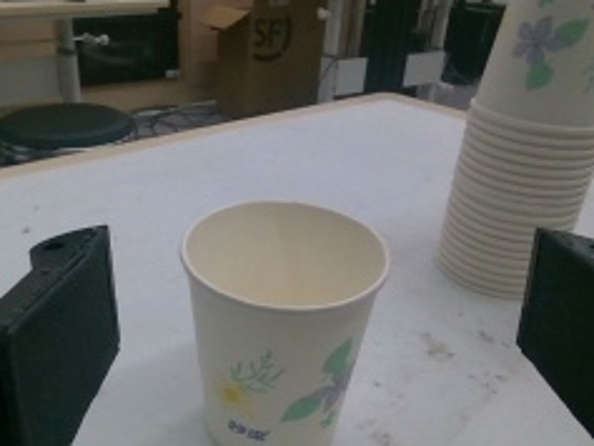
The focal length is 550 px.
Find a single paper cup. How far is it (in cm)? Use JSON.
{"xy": [284, 329], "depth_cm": 15.6}
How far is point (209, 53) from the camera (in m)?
2.845
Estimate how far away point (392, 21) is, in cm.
157.2
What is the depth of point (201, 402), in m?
0.229
